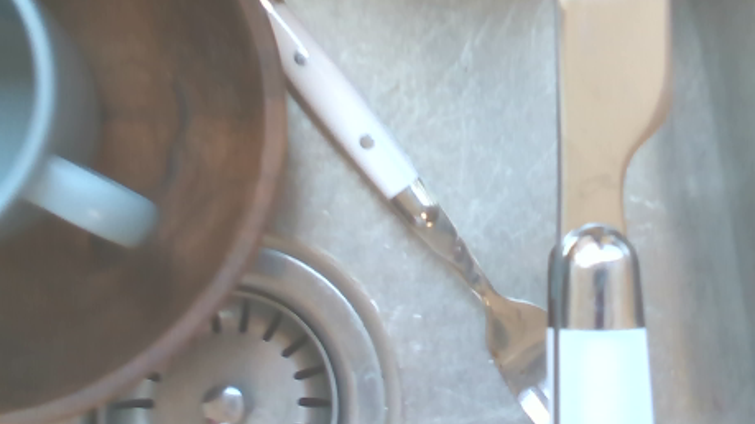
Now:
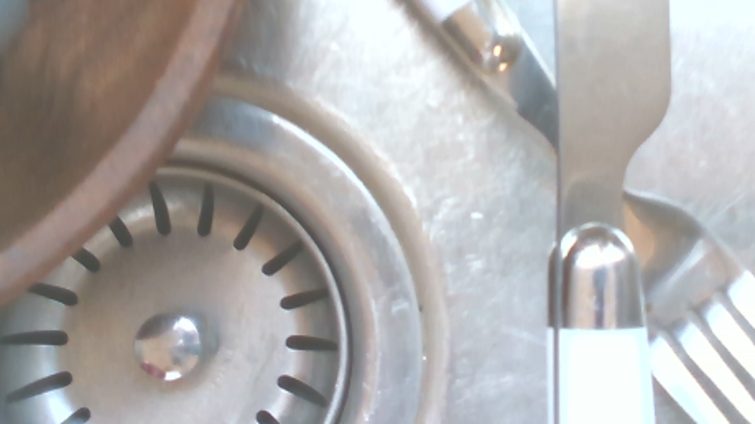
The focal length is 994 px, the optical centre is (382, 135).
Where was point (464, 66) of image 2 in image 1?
[405, 224]
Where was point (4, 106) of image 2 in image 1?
[127, 260]
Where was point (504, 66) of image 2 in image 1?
[429, 224]
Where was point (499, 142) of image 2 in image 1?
[429, 269]
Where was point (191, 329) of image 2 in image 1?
[237, 394]
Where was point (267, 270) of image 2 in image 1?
[284, 354]
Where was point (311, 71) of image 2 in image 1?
[311, 228]
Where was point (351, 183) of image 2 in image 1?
[337, 298]
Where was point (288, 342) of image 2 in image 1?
[299, 402]
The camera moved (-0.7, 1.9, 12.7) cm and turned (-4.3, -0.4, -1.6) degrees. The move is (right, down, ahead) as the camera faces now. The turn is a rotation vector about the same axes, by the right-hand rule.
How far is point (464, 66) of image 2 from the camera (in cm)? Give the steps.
Same point in image 1: (405, 224)
Lens distortion: small
With the camera's turn undone = (405, 224) rotated by (4.3, 0.4, 1.6) degrees = (410, 150)
Parallax in y = 150 - 66 = 84 px
Pixels from centre = 150 - 135 = 15 px
Depth = (focal length · move down - pixels from centre · move ahead) / parallax = (994 · 1.9 - 15 · 12.7) / 84 = (1888.6 - 190.5) / 84 = 1698.1 / 84 = 20.2 cm
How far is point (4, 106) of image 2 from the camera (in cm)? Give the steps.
Same point in image 1: (127, 260)
Lens distortion: small
With the camera's turn undone = (127, 260) rotated by (4.3, 0.4, 1.6) degrees = (134, 178)
Parallax in x = 134 - 4 = 130 px
Pixels from centre = 134 - 382 = -248 px
Depth = (focal length · move right - pixels from centre · move ahead) / parallax = (994 · (-0.7) - (-248) · 12.7) / 130 = (-695.8 - (-3149.6)) / 130 = 2453.8 / 130 = 18.9 cm
